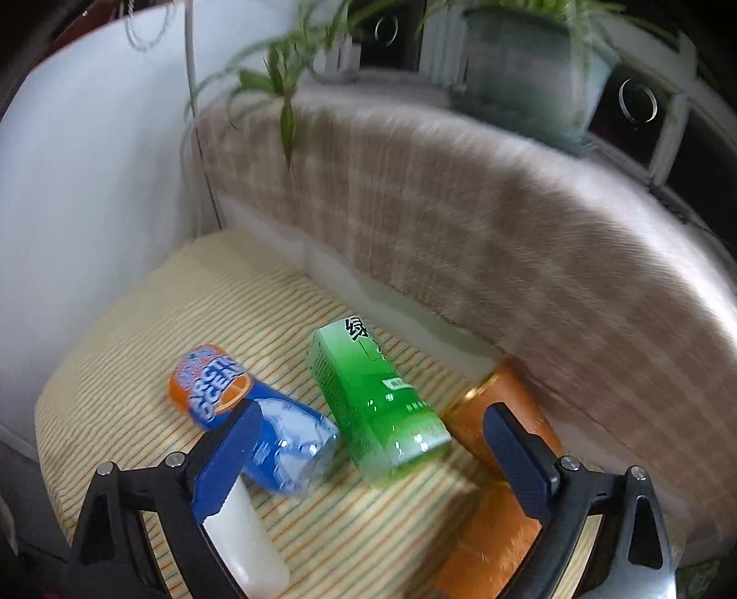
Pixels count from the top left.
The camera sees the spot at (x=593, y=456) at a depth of 18 cm.
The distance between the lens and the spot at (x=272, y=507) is 17 cm.
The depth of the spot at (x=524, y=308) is 16 cm.
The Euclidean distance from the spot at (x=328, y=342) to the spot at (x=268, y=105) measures 21 cm.
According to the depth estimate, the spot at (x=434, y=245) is 18 cm from the camera.
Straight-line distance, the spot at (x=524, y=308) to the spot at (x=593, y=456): 18 cm.
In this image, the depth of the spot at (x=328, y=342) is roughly 19 cm.
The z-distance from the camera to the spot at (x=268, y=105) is 18 cm.
